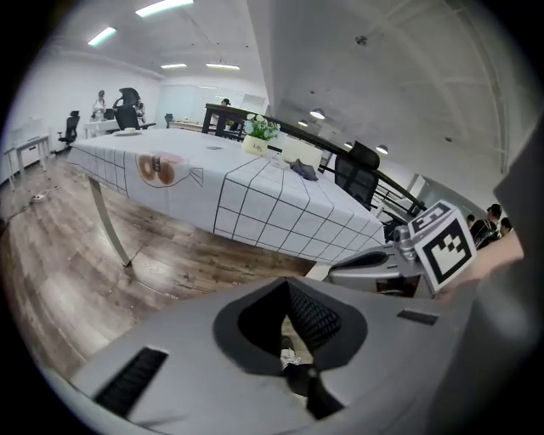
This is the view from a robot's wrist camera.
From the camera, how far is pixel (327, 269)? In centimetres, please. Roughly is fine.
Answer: 47 cm
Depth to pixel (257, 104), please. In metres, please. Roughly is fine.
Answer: 3.88 m
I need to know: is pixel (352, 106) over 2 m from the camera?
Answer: yes
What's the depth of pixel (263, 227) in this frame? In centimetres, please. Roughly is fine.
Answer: 30 cm
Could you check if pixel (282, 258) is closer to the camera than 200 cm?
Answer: yes
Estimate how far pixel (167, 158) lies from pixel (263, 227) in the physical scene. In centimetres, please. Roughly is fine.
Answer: 27 cm
